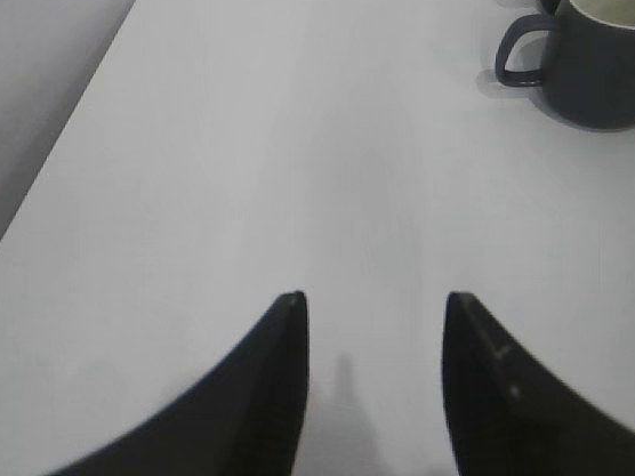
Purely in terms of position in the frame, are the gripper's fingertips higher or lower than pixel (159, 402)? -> In the frame, the gripper's fingertips appear higher than pixel (159, 402).
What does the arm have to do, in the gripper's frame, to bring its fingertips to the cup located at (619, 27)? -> I'd say 0.150 metres to the right, 0.038 metres up and 0.246 metres forward.
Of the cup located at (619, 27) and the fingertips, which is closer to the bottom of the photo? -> The fingertips are closer to the bottom edge than the cup located at (619, 27).
